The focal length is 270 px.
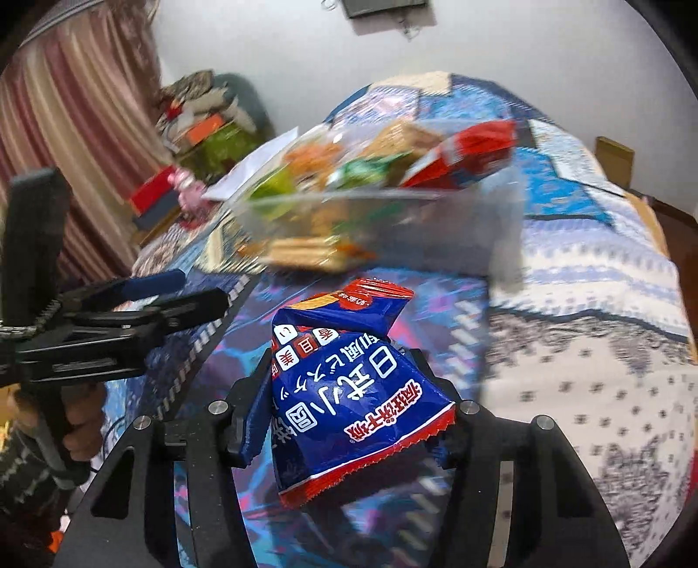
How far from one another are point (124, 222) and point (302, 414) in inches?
73.79

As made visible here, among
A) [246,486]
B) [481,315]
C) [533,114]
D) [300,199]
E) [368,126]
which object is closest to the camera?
[246,486]

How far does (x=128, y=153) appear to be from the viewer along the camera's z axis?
1.19 metres

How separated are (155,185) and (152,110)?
1.15 m

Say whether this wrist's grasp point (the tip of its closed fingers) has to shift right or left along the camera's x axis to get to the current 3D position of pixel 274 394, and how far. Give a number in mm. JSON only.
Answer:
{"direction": "left", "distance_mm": 25}

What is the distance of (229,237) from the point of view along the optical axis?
1.127 feet

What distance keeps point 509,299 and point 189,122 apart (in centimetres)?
183.0

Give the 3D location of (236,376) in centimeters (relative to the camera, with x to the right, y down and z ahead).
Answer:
(-7.5, 6.2, 17.8)

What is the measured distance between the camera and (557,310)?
0.14 meters

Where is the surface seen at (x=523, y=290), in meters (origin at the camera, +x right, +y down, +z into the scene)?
(0.130, 0.000, 0.161)

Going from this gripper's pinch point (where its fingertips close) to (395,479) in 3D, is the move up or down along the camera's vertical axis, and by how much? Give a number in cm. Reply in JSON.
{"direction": "down", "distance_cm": 5.5}

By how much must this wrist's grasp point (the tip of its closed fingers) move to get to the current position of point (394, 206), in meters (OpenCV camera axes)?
(0.033, -0.090, 0.035)

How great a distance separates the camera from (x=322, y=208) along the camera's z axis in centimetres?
18.9

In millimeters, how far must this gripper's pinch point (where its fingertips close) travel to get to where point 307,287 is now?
100

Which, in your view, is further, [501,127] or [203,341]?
[203,341]

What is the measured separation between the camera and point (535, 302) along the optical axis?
14.9cm

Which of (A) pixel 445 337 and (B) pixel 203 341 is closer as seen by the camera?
(A) pixel 445 337

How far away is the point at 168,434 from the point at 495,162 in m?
0.19

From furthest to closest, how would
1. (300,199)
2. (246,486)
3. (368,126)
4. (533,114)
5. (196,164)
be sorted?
(196,164) > (533,114) > (368,126) > (300,199) > (246,486)

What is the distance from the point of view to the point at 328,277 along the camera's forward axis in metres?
0.22

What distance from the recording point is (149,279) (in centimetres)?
17.4

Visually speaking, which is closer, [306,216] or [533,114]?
[306,216]

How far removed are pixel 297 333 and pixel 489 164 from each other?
12.9 cm

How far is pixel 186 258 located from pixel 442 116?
21.30 inches

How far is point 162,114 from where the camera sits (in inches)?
54.43

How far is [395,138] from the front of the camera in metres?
0.20

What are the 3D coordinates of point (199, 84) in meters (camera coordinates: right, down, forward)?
(-0.975, -1.418, 1.257)
